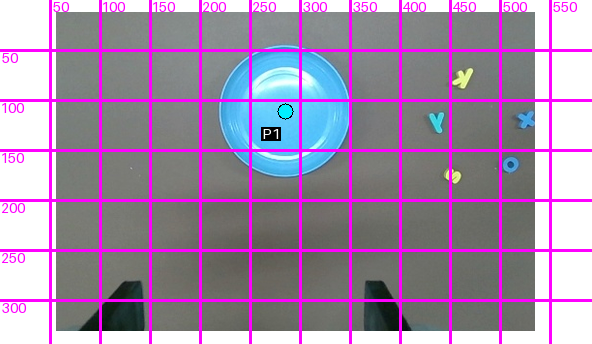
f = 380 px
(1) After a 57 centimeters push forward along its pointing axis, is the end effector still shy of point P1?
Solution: No
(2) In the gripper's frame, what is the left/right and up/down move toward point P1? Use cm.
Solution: Right: 2.1 centimeters; up: 8.2 centimeters
